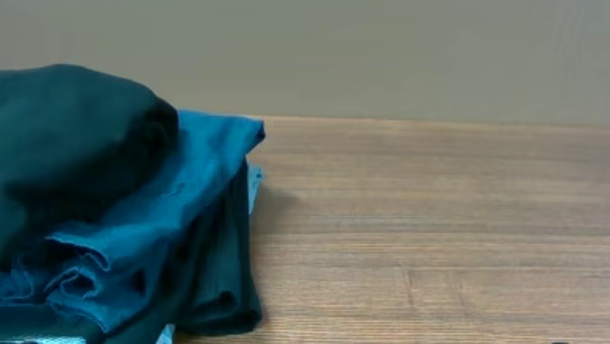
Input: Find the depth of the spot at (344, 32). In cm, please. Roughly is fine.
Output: 57 centimetres
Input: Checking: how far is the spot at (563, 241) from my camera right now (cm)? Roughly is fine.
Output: 41 centimetres
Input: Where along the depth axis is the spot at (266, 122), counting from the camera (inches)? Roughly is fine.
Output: 24 inches
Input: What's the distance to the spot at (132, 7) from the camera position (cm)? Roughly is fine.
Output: 56 centimetres
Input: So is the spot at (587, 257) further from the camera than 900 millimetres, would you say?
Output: nope
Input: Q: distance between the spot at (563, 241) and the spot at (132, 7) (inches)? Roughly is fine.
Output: 19 inches
